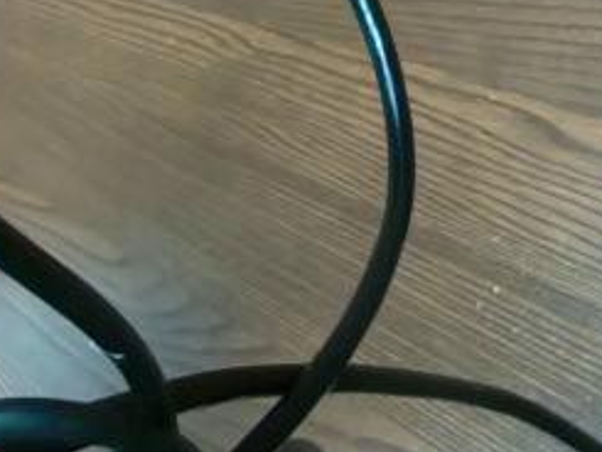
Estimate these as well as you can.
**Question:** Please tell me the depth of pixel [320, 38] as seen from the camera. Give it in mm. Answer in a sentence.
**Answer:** Pixel [320, 38] sits 436 mm from the camera.

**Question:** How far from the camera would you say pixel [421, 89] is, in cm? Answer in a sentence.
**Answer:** Pixel [421, 89] sits 39.2 cm from the camera.

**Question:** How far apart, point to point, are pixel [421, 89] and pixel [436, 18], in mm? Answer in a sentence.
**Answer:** A string stretched from pixel [421, 89] to pixel [436, 18] would measure 36 mm.

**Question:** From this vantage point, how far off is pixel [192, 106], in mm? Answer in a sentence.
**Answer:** The estimated depth of pixel [192, 106] from the camera is 492 mm.

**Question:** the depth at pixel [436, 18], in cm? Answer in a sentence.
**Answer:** From the lens, pixel [436, 18] is about 39.1 cm away.

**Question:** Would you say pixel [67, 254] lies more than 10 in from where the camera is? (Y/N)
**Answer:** Y

